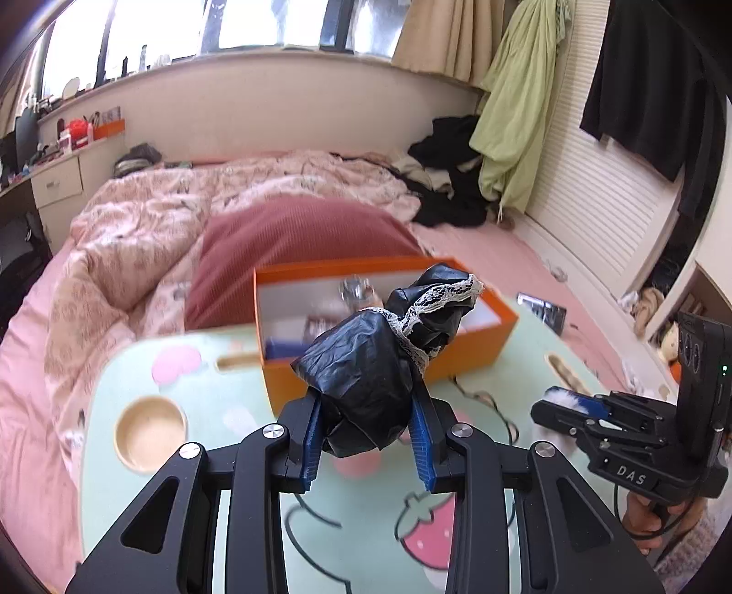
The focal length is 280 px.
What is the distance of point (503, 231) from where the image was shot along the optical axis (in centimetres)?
105.6

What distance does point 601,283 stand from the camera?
0.685 m

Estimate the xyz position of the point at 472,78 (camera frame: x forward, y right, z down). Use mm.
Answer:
(953, 529, -1112)

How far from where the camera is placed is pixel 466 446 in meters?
0.069

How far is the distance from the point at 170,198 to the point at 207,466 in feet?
2.198

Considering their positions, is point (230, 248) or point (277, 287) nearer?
point (277, 287)

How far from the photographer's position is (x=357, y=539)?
0.140 m

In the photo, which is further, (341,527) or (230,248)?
(230,248)

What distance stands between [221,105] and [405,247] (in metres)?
1.242

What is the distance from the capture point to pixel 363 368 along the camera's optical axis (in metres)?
0.097

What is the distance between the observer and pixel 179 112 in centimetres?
85.7

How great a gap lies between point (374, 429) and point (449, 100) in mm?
1565

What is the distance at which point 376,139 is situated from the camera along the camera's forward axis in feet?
4.054

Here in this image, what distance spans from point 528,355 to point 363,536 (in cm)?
28.0

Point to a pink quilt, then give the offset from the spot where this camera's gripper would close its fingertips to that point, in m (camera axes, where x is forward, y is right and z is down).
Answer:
(151, 220), offset (0.346, -0.475, -0.229)

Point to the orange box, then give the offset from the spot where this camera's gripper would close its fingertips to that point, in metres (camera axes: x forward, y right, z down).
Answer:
(462,352), offset (0.106, 0.088, 0.006)

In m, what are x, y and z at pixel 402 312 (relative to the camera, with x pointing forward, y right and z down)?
(0.119, 0.016, 0.003)

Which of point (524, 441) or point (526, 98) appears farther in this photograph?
point (526, 98)

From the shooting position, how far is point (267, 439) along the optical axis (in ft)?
0.235
